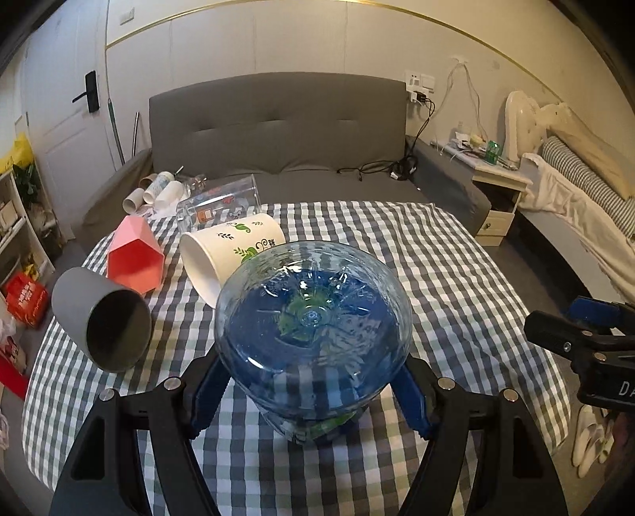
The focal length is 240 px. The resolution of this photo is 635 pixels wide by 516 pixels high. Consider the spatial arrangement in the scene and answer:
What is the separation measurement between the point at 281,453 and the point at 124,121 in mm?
1453

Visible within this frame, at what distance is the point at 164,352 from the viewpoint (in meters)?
0.17

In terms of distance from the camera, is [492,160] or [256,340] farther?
[492,160]

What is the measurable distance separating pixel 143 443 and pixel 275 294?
0.532ft

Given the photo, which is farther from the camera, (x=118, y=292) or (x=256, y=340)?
(x=118, y=292)

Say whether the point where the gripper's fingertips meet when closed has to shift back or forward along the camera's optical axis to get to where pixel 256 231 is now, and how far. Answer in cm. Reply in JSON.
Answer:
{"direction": "forward", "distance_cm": 7.6}

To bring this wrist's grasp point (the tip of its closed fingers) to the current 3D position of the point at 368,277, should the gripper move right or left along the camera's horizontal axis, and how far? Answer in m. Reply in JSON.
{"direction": "right", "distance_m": 0.023}

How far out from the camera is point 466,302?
21.6cm

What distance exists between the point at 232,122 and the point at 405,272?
0.97m

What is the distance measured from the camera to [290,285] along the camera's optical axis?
8.8 cm

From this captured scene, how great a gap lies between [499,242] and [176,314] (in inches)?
62.28

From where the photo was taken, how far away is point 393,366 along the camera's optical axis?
7.7 cm

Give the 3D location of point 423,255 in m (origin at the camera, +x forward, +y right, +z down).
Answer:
(0.268, 0.137, -0.020)

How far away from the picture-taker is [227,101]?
2.624 feet

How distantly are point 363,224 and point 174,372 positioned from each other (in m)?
0.27

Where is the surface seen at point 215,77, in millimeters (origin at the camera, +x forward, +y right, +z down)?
(783, -419, -876)

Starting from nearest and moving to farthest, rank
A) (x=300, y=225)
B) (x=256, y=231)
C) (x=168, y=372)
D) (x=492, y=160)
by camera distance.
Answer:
(x=168, y=372) < (x=256, y=231) < (x=300, y=225) < (x=492, y=160)

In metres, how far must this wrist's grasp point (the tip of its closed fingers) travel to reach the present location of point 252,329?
0.06

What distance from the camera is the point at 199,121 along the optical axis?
0.83m

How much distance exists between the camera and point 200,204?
24.6 centimetres

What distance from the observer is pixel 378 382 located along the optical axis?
0.242 ft

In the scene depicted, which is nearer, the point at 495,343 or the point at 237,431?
the point at 237,431

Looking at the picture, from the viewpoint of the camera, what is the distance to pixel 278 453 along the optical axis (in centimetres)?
12.4

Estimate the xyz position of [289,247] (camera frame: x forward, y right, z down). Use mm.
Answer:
(98, -8, -10)

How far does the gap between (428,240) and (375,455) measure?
26.3 cm

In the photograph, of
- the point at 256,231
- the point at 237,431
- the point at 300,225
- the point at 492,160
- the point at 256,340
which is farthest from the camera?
the point at 492,160

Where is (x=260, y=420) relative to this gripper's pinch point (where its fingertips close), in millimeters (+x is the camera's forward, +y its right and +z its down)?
(11, -32, 66)
